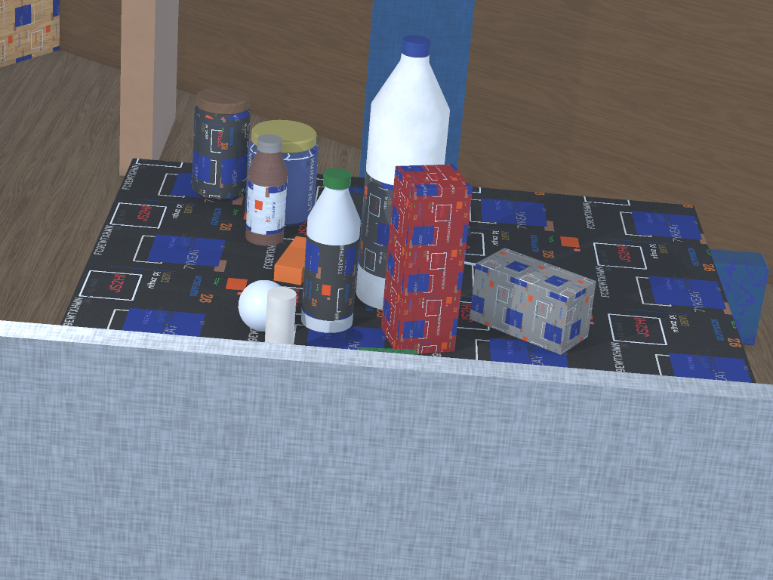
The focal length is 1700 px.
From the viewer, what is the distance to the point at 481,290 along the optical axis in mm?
1923

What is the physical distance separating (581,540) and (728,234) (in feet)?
11.30

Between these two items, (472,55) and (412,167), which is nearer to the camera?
(412,167)

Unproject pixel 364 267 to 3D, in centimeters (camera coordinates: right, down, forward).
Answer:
(-2.5, -2.6, 194.6)

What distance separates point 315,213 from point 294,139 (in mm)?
277

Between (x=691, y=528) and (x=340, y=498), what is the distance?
0.717 ft

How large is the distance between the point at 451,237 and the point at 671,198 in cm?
275.5

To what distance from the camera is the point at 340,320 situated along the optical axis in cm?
188.7

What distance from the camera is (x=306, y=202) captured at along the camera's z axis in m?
2.13

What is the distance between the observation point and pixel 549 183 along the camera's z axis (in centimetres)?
467.2

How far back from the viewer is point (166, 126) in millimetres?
4906

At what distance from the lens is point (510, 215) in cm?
222.9

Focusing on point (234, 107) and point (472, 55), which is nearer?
point (234, 107)

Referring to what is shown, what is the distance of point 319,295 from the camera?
6.135 ft

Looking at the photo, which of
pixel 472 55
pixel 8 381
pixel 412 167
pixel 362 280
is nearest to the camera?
pixel 8 381

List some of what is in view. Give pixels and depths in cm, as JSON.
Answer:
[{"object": "bottle", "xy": [266, 193], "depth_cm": 205.2}]

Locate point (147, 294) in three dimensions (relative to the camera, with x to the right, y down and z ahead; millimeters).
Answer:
(-273, 5, 1938)

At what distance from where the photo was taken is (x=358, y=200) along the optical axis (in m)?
2.20
